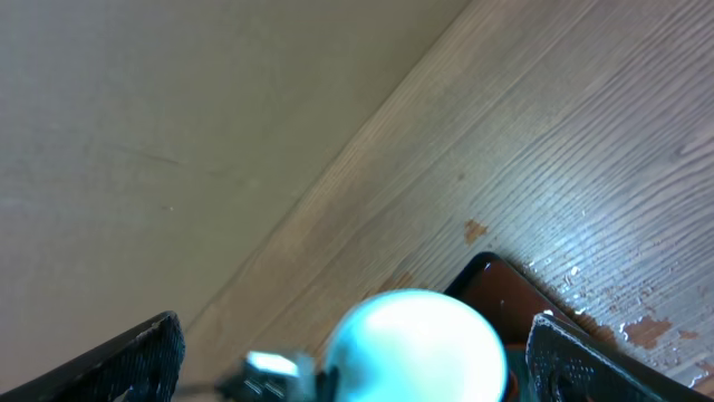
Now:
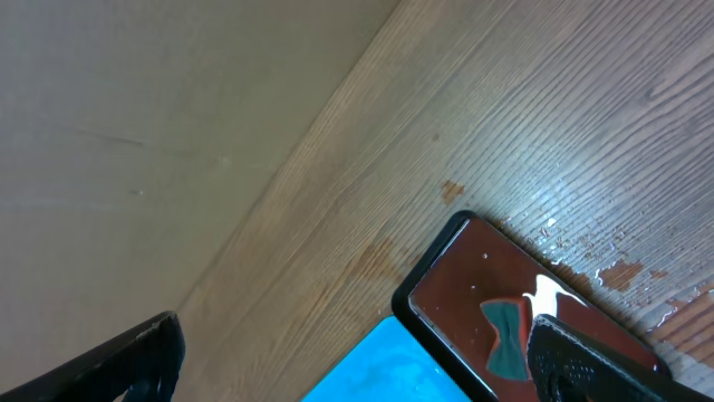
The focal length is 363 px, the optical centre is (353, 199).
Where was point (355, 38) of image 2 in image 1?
[387, 76]
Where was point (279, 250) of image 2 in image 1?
[297, 275]
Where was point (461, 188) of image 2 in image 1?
[484, 228]
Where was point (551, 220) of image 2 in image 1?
[575, 269]
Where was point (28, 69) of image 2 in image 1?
[88, 92]
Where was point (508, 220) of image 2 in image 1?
[530, 265]
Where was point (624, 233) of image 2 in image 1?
[651, 289]
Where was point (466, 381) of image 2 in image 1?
out of view
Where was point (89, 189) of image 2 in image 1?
[124, 203]
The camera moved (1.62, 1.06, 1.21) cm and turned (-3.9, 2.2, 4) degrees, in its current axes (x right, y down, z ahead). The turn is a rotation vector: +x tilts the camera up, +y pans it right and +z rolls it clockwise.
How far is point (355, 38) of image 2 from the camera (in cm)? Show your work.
In image 1: (387, 76)
Lens distortion: small
With the camera's turn undone = (387, 76) rotated by (3.9, -2.2, -4) degrees = (364, 46)
Parallax in x = 364 - 355 = 9 px, too small to triangulate
Depth: about 61.3 cm
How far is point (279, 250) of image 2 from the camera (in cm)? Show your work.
In image 1: (297, 275)
Lens distortion: small
With the camera's turn undone = (297, 275) rotated by (3.9, -2.2, -4) degrees = (288, 254)
Parallax in x = 288 - 279 = 9 px, too small to triangulate
Depth: about 73.2 cm
